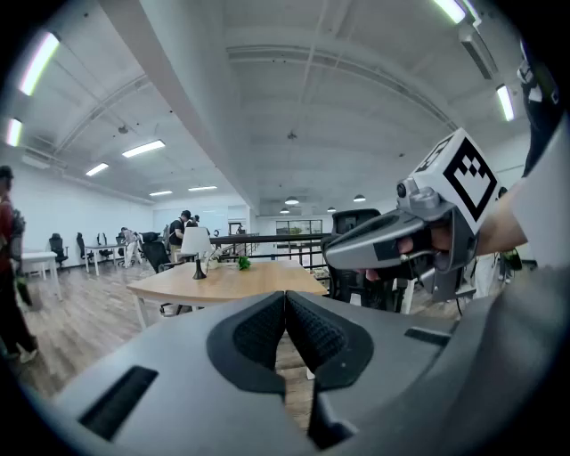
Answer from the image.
Q1. distance between the lamp at pixel [196, 246] and pixel [369, 276] in centimeters?
A1. approx. 97.1 cm

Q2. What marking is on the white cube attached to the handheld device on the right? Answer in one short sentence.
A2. It has a black-and-white square marker pattern, like a fiducial tag.

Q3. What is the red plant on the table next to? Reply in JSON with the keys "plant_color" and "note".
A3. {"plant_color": "green", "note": "The plant on the table is green, not red; it sits to the right of a small dark object."}

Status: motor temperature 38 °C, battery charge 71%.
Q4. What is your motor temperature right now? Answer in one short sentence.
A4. My motor temperature is 38 °C.

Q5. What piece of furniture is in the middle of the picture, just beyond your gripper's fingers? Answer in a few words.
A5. A wooden-topped table.

